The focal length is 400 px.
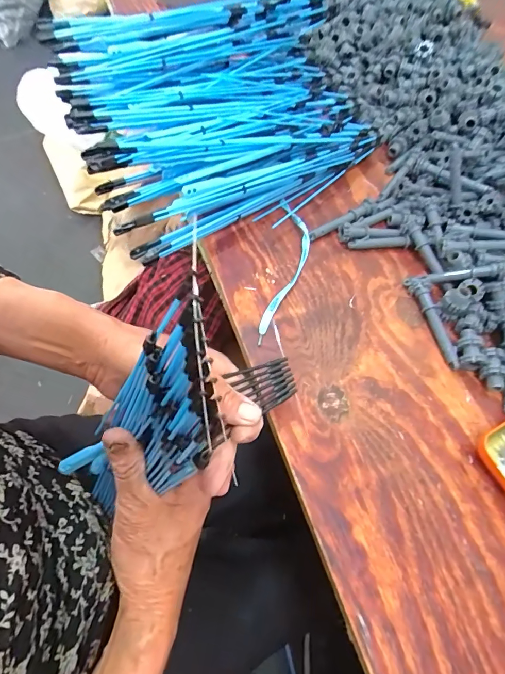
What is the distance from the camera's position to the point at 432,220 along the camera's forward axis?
456 mm

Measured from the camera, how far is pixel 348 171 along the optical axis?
1.680ft

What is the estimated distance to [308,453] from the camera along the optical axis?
0.325 m

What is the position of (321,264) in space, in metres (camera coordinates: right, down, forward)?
(0.076, -0.079, 0.433)

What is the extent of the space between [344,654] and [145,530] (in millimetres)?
844

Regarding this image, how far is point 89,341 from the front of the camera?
28.3cm

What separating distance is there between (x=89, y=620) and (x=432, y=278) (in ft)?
1.518

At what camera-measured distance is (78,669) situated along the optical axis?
33.9cm

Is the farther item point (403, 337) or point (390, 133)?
point (390, 133)

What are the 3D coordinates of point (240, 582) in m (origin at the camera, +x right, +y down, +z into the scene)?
(-0.015, 0.316, 0.511)

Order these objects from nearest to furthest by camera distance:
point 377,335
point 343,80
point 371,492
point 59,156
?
point 371,492 < point 377,335 < point 343,80 < point 59,156

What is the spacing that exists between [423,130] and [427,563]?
0.521m

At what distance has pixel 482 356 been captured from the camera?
0.376m

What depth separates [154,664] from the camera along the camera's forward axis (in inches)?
9.51

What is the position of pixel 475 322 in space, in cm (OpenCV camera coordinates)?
(22.3, -1.4, 39.7)

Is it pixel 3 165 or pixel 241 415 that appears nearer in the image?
pixel 241 415

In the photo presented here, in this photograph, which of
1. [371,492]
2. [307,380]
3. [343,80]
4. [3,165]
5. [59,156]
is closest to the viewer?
[371,492]

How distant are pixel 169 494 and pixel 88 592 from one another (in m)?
0.159

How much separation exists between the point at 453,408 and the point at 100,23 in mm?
570

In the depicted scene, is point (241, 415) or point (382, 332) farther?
point (382, 332)

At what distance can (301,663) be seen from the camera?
0.887 metres

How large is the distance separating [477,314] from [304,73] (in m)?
0.401

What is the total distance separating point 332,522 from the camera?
0.304 m
